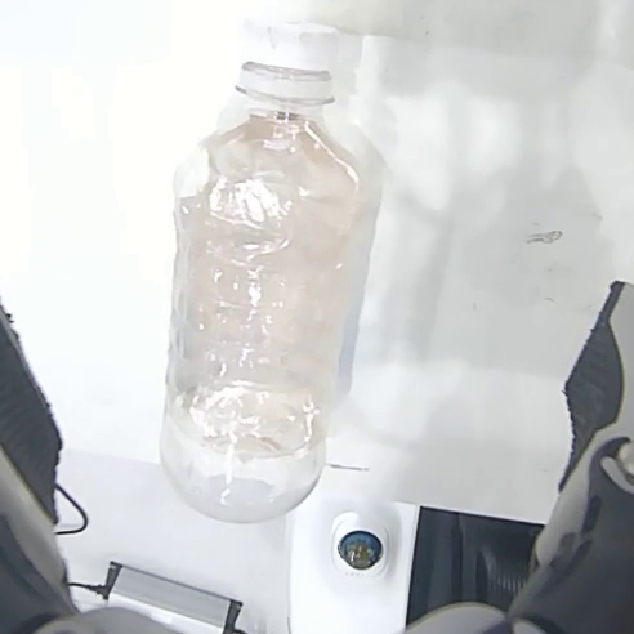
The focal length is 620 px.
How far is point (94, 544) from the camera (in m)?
1.23
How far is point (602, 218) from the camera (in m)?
0.23
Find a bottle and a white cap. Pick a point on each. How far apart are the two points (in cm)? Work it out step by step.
Bottle: pixel (271, 192), depth ~ 18.7 cm
White cap: pixel (299, 45), depth ~ 17.8 cm
Difference across the image ~ 4.2 cm
Depth difference = 18.7 - 17.8 = 0.9 cm
Distance = sqrt(difference across the image**2 + depth difference**2) = sqrt(4.2**2 + 0.9**2) = 4.3 cm
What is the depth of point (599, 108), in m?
0.21
